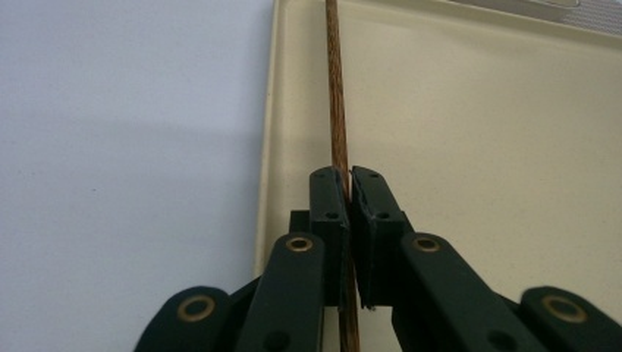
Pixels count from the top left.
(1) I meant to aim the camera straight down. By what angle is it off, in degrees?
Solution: 38
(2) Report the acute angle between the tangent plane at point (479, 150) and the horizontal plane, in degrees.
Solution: 1
